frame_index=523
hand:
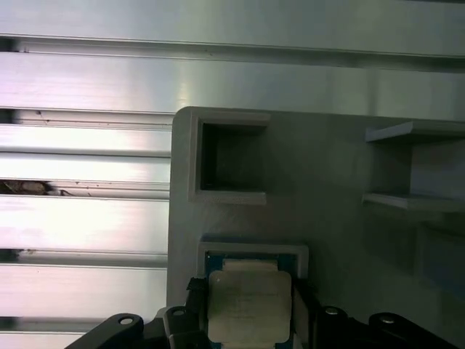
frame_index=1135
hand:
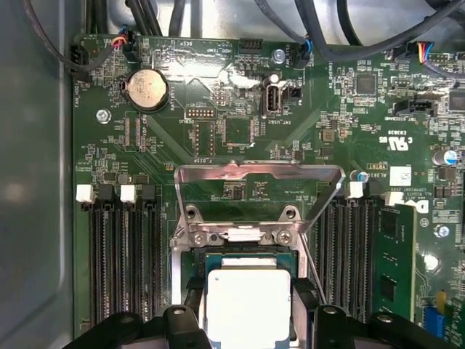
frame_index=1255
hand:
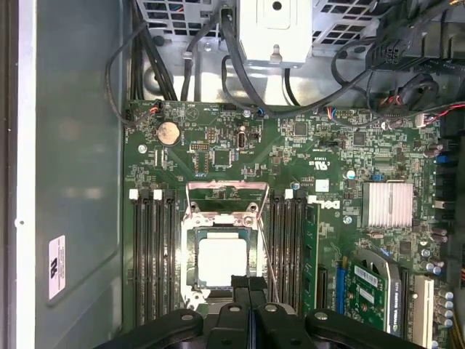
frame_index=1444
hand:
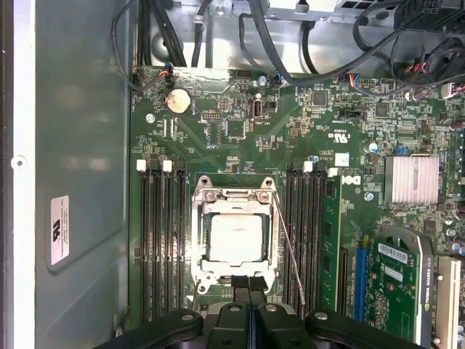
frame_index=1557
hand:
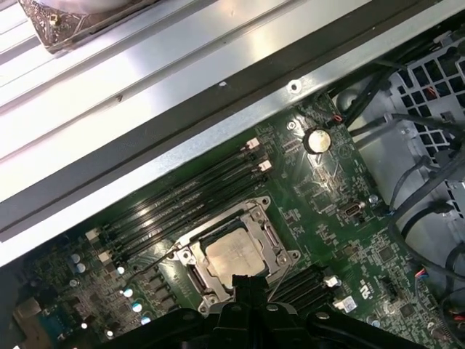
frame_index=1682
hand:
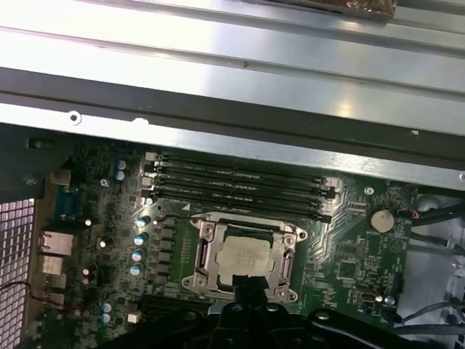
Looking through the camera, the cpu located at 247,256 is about 9.7in away.
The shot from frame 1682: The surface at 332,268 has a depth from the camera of 10.1in.
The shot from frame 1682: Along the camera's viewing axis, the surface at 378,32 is 10.6in out.
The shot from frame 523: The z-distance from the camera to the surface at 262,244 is 6.6in.
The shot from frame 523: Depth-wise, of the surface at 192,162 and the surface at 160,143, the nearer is the surface at 192,162.
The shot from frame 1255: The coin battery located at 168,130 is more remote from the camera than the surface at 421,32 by 2.2in.
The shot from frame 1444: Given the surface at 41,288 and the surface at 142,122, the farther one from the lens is the surface at 142,122.
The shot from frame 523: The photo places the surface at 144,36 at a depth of 6.3in.
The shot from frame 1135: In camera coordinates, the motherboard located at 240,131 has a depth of 6.4in.
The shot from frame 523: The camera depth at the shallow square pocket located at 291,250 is 6.4in.
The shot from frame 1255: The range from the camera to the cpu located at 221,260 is 10.4in.
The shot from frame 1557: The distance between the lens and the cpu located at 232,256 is 9.7in.
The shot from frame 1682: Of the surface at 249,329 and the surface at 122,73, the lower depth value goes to the surface at 249,329.
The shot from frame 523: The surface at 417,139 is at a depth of 6.0in.
